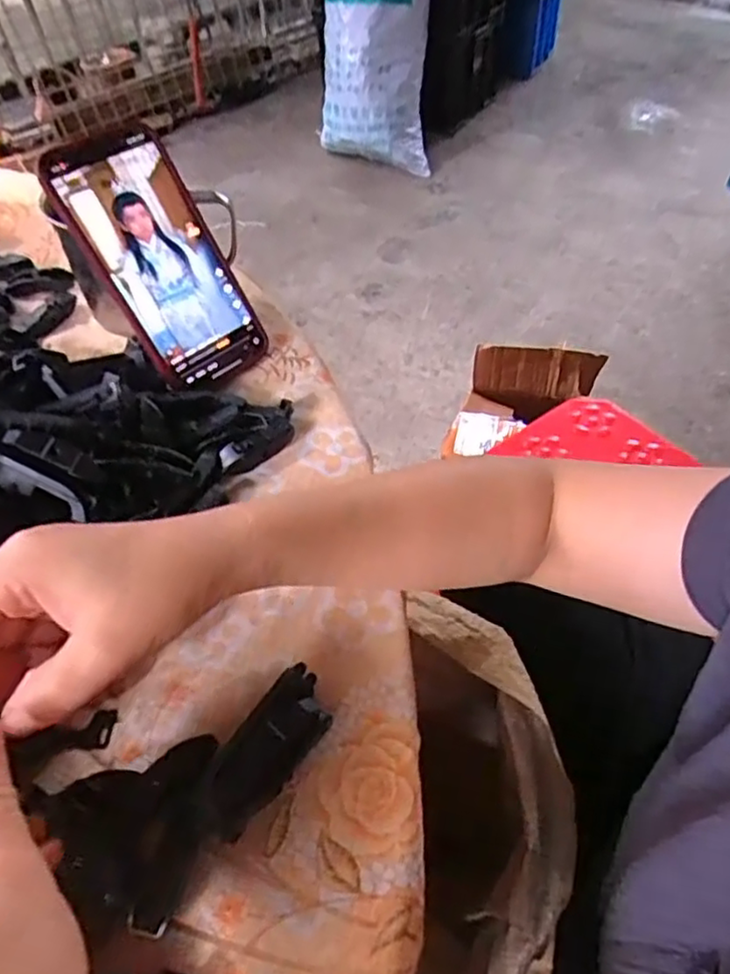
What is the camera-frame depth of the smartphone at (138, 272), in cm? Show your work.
Edges: (82, 137), (224, 376)
Real span parallel to the image plane ≈ 18.3 cm
Span in pixels = √((224 − 82)² + (376 − 137)²) = 278 px
Focal length ≈ 650 px
Depth = focal length × real span / span in pixels = 650 × 18.3 / 278 = 42.8 cm
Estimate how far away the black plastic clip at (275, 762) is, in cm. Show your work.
Edges: (314, 694), (206, 825)
Real span parallel to the image plane ≈ 7.5 cm
Span in pixels = √((314 − 206)² + (825 − 694)²) = 170 px
Depth = focal length × real span / span in pixels = 650 × 7.5 / 170 = 28.7 cm
